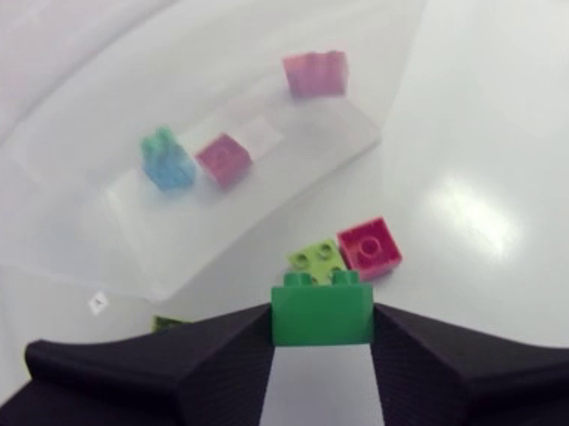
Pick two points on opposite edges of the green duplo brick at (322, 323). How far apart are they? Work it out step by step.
Real size ~ 1.9 cm
Edges: (321, 284), (323, 345)
Size in pixels = sqrt((323 - 321)**2 + (345 - 284)**2) = 61 px
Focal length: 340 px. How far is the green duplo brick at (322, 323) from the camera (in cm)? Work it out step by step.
Depth = focal length * real size / size in pixels = 340 * 1.9 / 61 = 10.6 cm
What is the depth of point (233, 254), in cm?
23.5
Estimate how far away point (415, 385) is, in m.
0.06
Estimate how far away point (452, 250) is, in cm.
22.6
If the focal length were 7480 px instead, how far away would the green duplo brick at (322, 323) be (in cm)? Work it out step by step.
Depth = focal length * real size / size in pixels = 7480 * 1.9 / 61 = 233.0 cm
